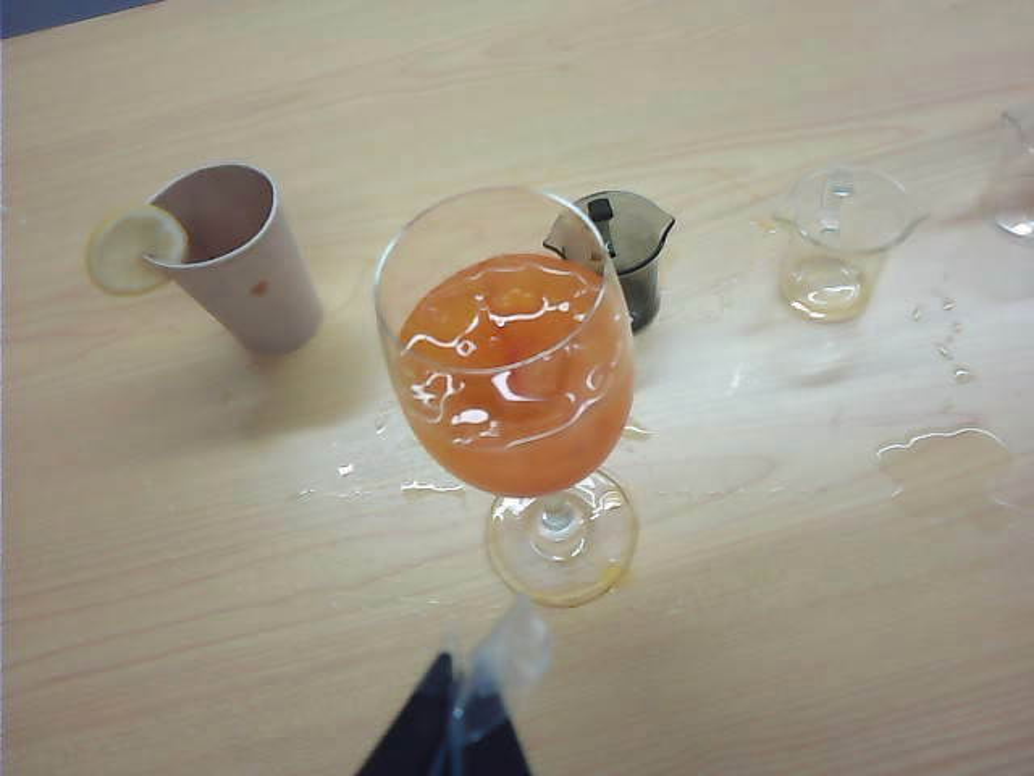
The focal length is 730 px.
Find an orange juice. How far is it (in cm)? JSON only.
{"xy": [508, 411], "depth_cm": 20.4}
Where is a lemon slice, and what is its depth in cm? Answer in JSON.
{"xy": [141, 230], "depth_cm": 36.4}
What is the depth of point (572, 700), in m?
0.327
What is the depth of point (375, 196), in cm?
51.0
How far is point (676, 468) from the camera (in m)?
0.378
